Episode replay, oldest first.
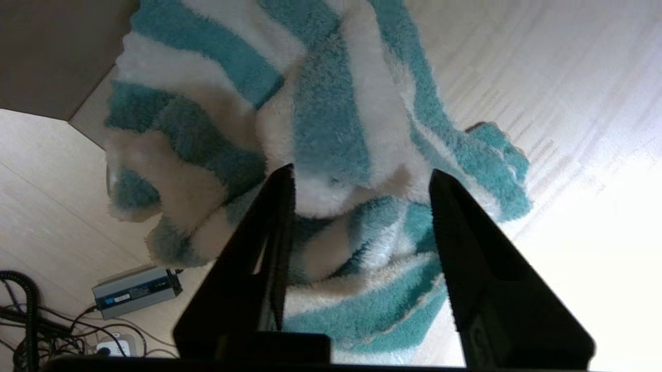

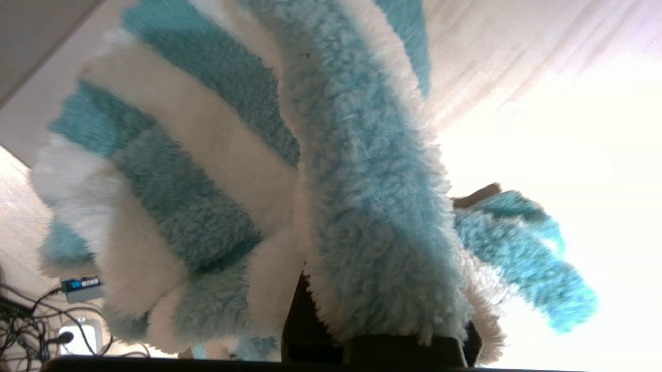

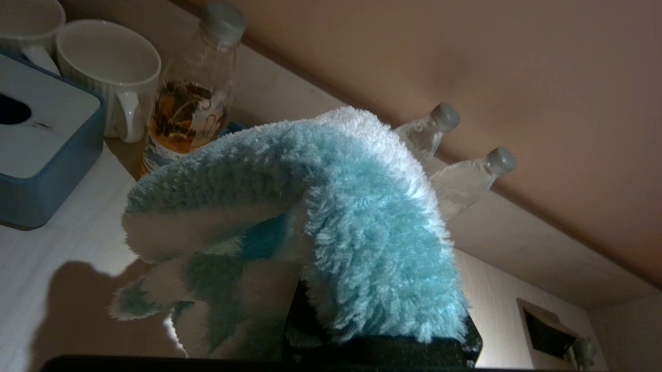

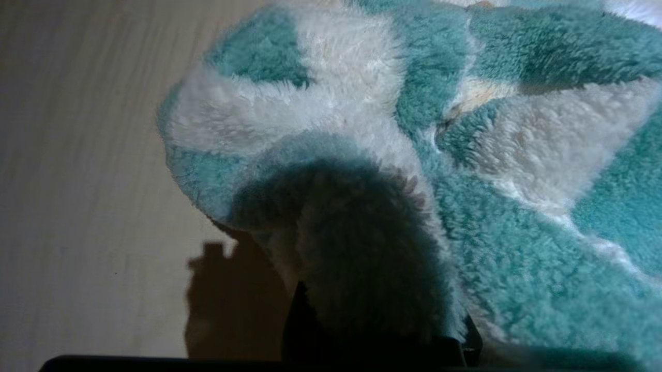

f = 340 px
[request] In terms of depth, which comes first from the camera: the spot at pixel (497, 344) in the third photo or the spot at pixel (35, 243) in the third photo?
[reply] The spot at pixel (35, 243) in the third photo
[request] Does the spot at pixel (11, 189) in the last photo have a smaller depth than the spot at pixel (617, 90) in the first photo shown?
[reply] Yep
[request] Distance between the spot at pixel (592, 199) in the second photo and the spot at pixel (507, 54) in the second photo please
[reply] 0.101m
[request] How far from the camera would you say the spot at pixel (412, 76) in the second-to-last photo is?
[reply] 0.407m
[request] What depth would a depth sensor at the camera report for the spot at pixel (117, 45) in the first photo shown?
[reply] 0.205m
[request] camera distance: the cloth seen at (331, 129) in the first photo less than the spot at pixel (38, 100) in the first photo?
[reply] Yep
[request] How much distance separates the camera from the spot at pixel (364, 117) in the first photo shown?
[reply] 0.146m
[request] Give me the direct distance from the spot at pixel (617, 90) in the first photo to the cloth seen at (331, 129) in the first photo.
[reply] 0.243m
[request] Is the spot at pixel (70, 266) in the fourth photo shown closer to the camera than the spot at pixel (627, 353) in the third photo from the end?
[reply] Yep
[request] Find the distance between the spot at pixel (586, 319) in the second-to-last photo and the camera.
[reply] 0.767m
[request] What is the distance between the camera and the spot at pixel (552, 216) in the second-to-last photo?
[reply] 0.577m
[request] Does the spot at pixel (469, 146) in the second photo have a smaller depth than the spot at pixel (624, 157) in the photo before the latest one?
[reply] Yep
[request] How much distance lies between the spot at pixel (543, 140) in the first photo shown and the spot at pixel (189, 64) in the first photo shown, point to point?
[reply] 0.249m
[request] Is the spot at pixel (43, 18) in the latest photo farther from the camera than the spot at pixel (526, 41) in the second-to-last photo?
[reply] Nope
